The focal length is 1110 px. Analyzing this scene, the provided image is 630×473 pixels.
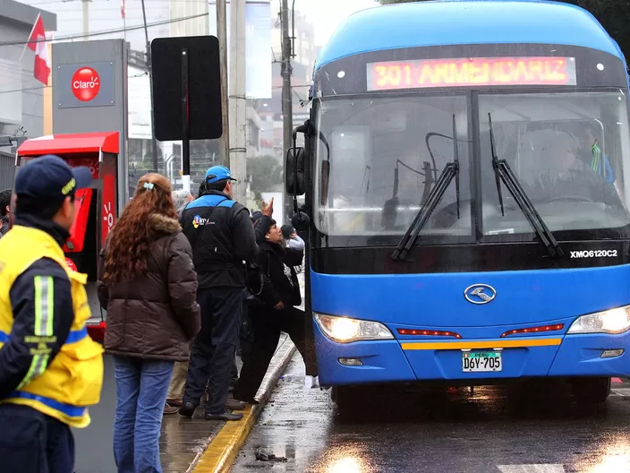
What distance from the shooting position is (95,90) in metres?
9.93

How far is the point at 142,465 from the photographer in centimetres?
589

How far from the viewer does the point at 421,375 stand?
8.56 m

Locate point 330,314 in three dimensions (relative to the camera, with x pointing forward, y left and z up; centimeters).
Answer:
(872, -12, -62)

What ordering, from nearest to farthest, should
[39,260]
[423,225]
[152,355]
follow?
1. [39,260]
2. [152,355]
3. [423,225]

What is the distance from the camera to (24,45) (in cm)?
4410

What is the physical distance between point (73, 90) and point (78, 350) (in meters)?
6.61

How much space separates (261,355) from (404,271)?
171cm

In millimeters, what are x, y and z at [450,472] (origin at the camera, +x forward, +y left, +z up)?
(7144, -872, -1517)

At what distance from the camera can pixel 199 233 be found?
8.63 metres

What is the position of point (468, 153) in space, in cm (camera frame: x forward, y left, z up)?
(868, -120, 65)

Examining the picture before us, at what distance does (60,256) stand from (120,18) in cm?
7447

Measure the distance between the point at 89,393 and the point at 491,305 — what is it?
17.0 feet

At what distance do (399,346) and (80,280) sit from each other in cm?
508

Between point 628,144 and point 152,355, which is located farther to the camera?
point 628,144

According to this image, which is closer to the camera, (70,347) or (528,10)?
(70,347)

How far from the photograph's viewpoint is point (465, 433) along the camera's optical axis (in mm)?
8614

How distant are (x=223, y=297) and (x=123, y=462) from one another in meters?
2.73

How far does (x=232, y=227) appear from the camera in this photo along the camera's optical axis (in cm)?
859

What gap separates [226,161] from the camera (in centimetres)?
1434

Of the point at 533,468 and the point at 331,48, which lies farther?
the point at 331,48

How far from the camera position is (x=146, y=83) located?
224ft

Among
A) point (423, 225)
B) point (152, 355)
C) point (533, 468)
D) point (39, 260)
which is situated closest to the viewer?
point (39, 260)
